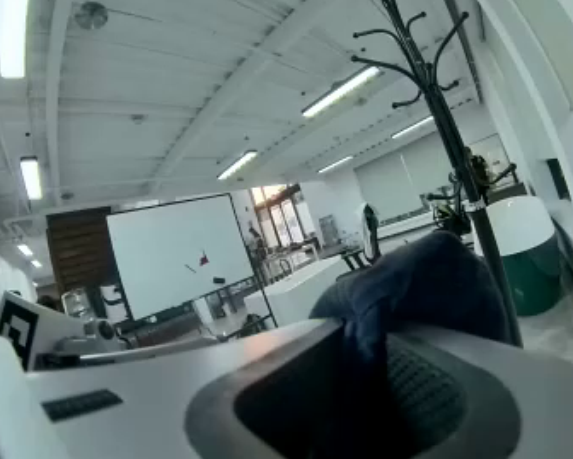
* **point-to-point distance the surface at (473, 60)–the surface at (384, 2):** 11.9 feet
* **depth to the surface at (246, 248):** 9.2 feet
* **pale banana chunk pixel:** not in frame
